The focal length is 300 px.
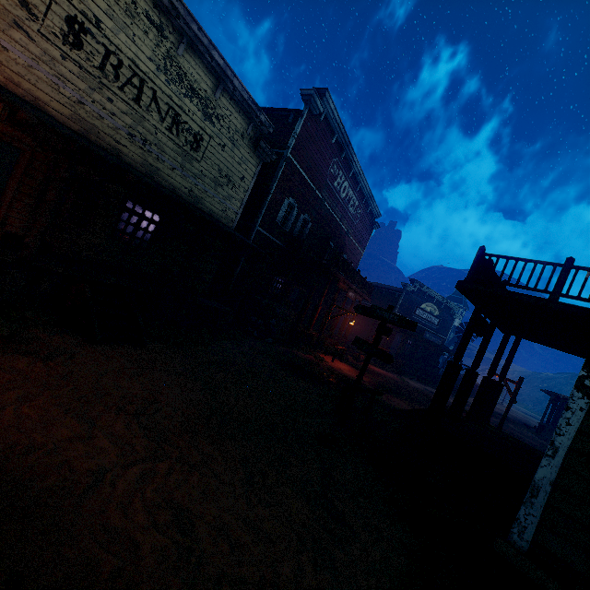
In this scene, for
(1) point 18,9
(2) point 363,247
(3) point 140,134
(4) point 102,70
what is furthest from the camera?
(2) point 363,247

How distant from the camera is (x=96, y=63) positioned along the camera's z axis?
295 inches

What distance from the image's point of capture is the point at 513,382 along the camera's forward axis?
15.4m

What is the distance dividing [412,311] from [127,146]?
28.7 m

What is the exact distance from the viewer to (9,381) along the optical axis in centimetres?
402

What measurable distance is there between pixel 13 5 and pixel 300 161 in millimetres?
11579

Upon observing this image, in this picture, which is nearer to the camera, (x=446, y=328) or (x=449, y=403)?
(x=449, y=403)

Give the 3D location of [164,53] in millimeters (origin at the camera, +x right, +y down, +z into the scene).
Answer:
(-3821, -7088, 8641)

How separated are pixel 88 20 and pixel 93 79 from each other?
1196 mm

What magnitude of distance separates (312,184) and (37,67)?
12930mm

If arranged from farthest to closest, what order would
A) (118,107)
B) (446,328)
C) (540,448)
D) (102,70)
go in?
(446,328) → (540,448) → (118,107) → (102,70)

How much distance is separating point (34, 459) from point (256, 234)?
12.9m

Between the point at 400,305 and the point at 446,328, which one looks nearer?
the point at 400,305

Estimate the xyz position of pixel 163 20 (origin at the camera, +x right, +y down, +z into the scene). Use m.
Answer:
(-3.72, -7.76, 8.34)

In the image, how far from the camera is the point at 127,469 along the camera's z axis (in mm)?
3410

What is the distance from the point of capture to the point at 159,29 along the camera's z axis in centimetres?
832

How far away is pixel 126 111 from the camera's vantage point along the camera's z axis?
8383 mm

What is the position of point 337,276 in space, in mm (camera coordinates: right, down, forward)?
(2464, -1086, 16953)

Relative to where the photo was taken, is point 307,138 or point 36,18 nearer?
point 36,18

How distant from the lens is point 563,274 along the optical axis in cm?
687

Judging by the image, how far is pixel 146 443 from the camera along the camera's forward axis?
12.8ft

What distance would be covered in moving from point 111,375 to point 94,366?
36 centimetres

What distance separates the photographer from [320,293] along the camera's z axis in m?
23.8
